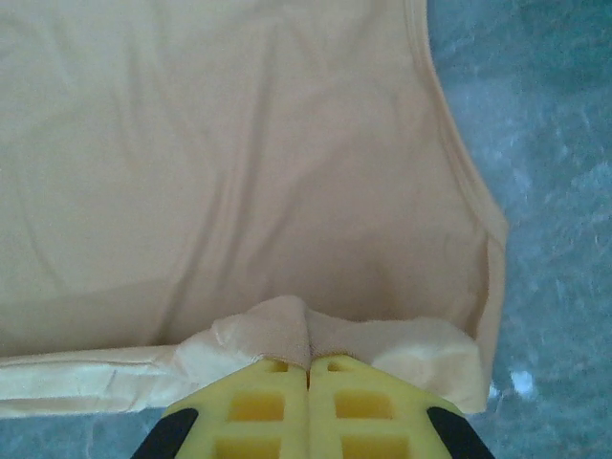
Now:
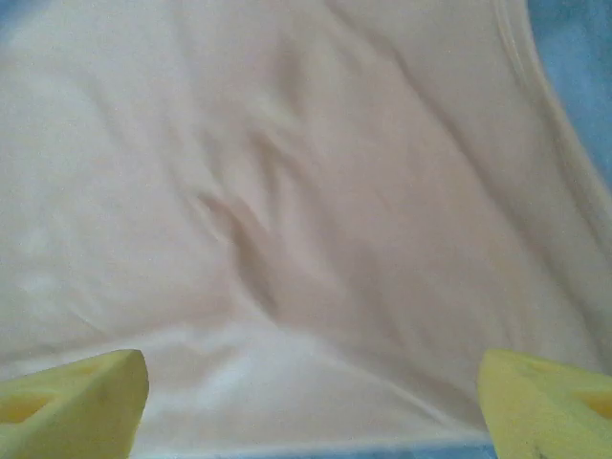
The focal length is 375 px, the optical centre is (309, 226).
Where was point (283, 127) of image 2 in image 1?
[308, 173]
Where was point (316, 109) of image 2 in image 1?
[340, 164]
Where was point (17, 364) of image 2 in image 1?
out of view
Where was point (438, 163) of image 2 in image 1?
[434, 226]
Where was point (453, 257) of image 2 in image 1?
[436, 301]
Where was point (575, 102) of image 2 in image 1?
[538, 200]
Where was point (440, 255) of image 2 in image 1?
[426, 298]
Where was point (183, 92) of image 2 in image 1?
[214, 122]
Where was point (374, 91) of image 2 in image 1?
[391, 160]
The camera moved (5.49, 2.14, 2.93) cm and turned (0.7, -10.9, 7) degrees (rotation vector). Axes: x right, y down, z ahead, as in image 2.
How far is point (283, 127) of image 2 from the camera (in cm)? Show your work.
Same point in image 1: (308, 173)
Lens distortion: small
Corrected for the turn = (308, 173) rotated by (-0.7, 10.9, -7) degrees = (374, 173)
Disparity in x = 374 - 283 = 91 px
Pixels from centre = 374 - 309 = 65 px
Depth = (focal length * move right - pixels from centre * move ahead) / disparity = (375 * 5.49 - 65 * 2.93) / 91 = (2058.75 - 190.45) / 91 = 1868.3 / 91 = 20.5 cm
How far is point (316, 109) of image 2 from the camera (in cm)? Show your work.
Same point in image 1: (340, 164)
Lens distortion: small
Corrected for the turn = (340, 164) rotated by (-0.7, 10.9, -7) degrees = (406, 159)
Disparity in x = 406 - 316 = 90 px
Pixels from centre = 406 - 309 = 97 px
Depth = (focal length * move right - pixels from centre * move ahead) / disparity = (375 * 5.49 - 97 * 2.93) / 90 = (2058.75 - 284.21) / 90 = 1774.54 / 90 = 19.7 cm
